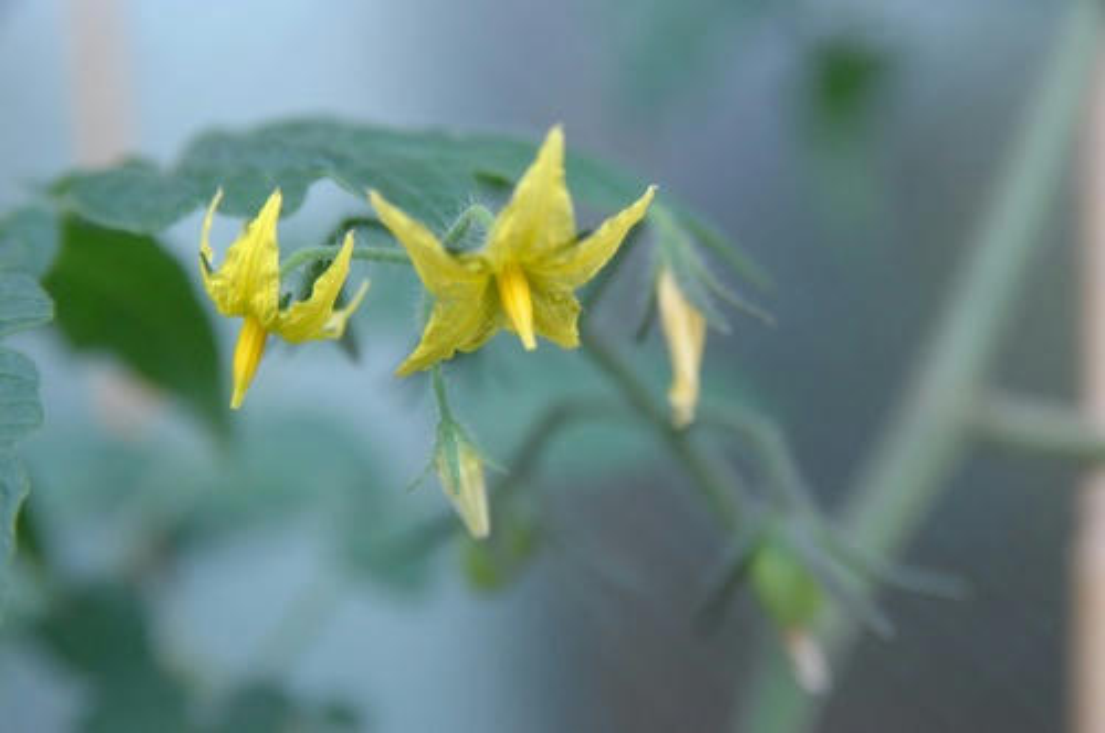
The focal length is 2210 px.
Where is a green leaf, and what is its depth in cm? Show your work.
Location: (352, 166)
Endpoints: (54, 186), (763, 279)
Size in the image = √((763 - 54)² + (279 - 186)²) = 715 px
Real size ≈ 5.6 cm
Distance from the camera = focal length · real size / size in the image = 2210 · 5.6 / 715 = 17.3 cm
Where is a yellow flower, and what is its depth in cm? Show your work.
Location: (511, 266)
Endpoints: (396, 372), (653, 186)
Size in the image = √((653 - 396)² + (372 - 186)²) = 317 px
Real size ≈ 2.1 cm
Distance from the camera = focal length · real size / size in the image = 2210 · 2.1 / 317 = 14.6 cm
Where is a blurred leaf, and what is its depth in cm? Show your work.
Location: (135, 312)
Endpoints: (62, 228), (224, 427)
Size in the image = √((224 - 62)² + (427 - 228)²) = 257 px
Real size ≈ 2.6 cm
Distance from the camera = focal length · real size / size in the image = 2210 · 2.6 / 257 = 22.4 cm
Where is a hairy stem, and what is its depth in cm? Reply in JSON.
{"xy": [330, 255], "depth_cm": 15.4}
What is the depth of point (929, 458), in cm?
27.3
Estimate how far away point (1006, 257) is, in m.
0.28
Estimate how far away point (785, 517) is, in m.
0.21
